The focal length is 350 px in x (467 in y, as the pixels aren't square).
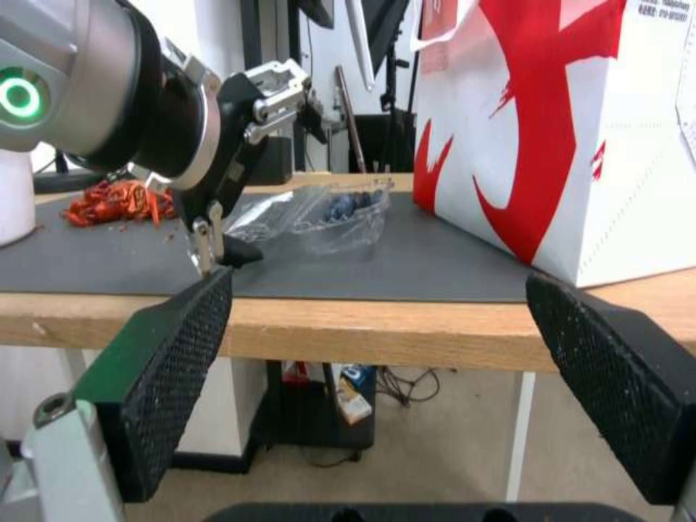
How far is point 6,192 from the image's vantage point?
0.410m

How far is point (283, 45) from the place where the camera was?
135.8 cm

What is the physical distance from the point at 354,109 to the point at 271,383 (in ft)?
6.124

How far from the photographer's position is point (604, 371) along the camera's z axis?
83mm

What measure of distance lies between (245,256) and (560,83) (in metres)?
0.286

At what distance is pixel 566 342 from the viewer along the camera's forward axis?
98 millimetres

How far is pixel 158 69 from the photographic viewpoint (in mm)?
182

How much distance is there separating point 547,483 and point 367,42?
127.5cm

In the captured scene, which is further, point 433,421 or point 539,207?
point 433,421

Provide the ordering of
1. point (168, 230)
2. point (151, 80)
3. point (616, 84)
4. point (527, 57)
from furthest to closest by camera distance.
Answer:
point (168, 230) → point (527, 57) → point (616, 84) → point (151, 80)

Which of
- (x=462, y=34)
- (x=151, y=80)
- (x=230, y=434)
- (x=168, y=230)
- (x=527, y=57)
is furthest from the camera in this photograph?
(x=230, y=434)

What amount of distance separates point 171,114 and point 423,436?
4.125ft

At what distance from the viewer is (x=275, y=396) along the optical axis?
1.329 meters

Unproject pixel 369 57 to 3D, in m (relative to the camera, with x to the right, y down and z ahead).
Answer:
(0.072, -0.572, 1.302)

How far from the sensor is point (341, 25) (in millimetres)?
2551

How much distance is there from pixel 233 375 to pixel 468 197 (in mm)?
906

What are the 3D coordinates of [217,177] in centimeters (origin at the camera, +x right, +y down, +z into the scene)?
(-9.5, -4.6, 25.2)

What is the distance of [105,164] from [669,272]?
1.410ft

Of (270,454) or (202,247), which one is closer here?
(202,247)

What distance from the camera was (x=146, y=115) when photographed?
0.587 ft

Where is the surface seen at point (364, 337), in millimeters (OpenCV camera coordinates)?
(10, 39, 244)

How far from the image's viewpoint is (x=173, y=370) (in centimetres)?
8.2

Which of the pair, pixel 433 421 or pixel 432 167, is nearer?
pixel 432 167
